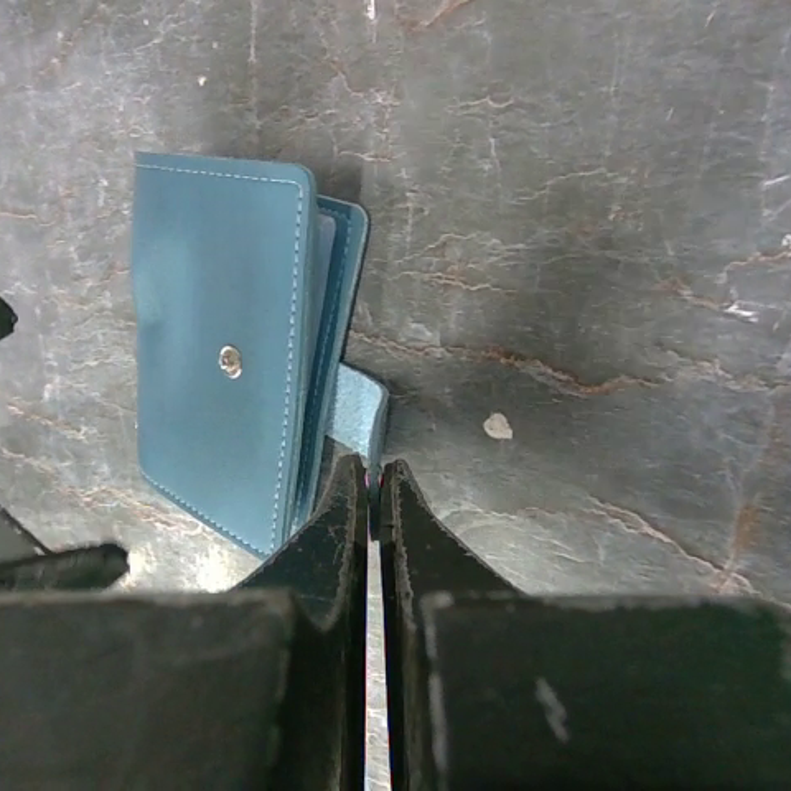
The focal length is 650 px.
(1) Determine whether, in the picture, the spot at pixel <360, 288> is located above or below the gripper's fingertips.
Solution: above
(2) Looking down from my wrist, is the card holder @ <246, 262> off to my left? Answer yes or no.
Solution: yes
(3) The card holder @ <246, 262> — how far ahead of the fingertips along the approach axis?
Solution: 4.7cm
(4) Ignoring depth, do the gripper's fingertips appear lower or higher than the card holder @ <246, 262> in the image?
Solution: lower
